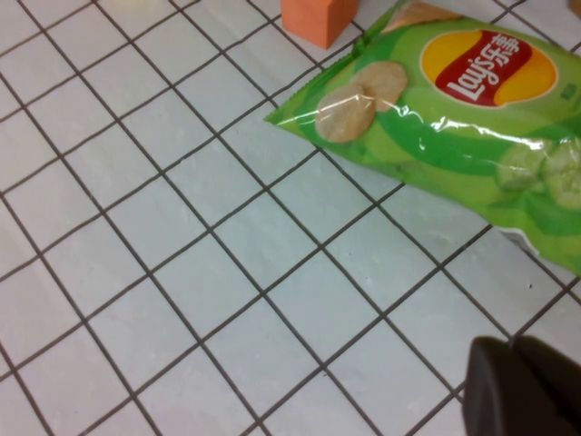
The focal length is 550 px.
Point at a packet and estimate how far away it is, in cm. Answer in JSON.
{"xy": [460, 106], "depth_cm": 25.1}
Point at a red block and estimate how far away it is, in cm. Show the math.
Location: (318, 20)
Opposite edges: (283, 24), (348, 24)
Apparent size = 348 − 283 = 65 px
True size ≈ 4.1 cm
Depth = focal length × true size ÷ apparent size = 550 × 4.1 ÷ 65 = 34.7 cm
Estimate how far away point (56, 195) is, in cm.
31.3
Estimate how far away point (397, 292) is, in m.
0.28
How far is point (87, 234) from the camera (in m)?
0.30
